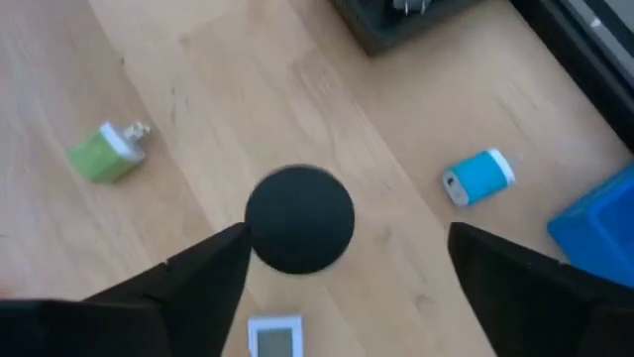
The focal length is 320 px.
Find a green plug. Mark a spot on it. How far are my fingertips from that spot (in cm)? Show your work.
Where the fingertips would meet: at (349, 234), depth ≈ 10.9 cm
Green plug: at (107, 154), depth ≈ 20.6 cm
Ahead = object depth - fingertip depth = 20.6 - 10.9 = 9.7 cm
Right of the fingertips ≈ -14.7 cm
Down from the fingertips ≈ -3.5 cm
Distance = sqrt(ahead^2 + right^2 + down^2) = sqrt(9.7^2 + (-14.7)^2 + (-3.5)^2) = 18.0 cm
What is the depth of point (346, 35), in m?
0.256
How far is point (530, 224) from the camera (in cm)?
23.3
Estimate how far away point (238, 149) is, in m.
0.238
